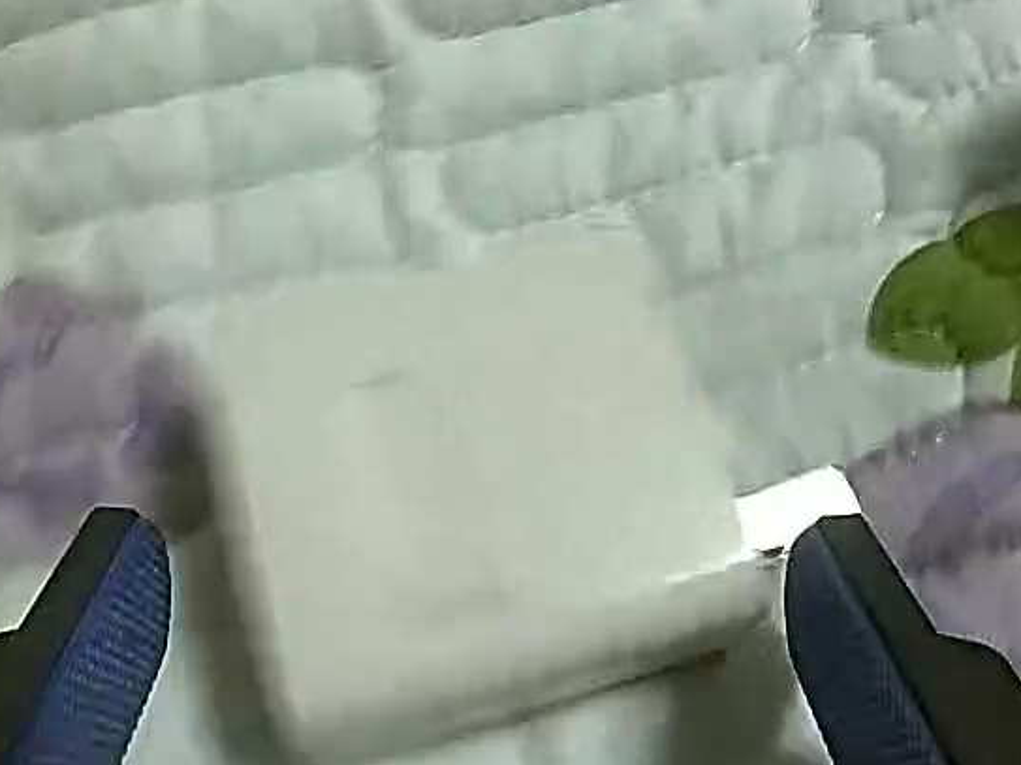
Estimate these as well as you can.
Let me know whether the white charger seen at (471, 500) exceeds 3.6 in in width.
no
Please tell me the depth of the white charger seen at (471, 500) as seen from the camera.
11.7 cm
